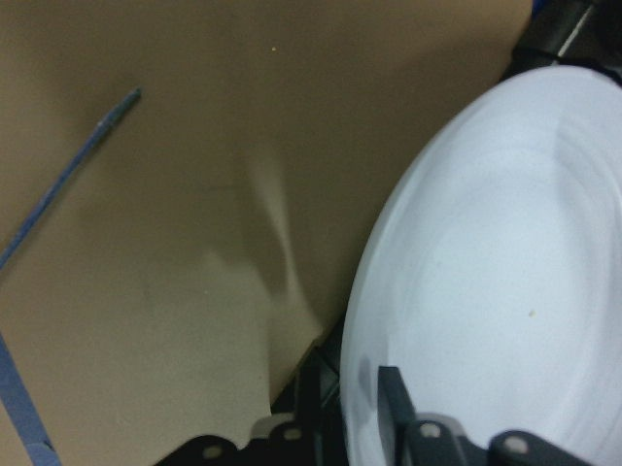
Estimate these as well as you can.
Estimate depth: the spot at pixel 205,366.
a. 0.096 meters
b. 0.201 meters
b. 0.201 meters
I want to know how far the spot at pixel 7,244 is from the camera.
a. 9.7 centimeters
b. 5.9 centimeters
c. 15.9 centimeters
c. 15.9 centimeters
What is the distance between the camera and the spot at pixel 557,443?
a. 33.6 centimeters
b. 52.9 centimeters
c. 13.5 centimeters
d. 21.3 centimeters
d. 21.3 centimeters
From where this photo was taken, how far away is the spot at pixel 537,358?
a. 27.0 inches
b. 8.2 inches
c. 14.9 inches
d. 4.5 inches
b. 8.2 inches
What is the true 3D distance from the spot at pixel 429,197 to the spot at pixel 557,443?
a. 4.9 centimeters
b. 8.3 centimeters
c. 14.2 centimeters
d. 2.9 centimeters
c. 14.2 centimeters
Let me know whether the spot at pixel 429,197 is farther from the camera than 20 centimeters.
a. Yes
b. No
b. No
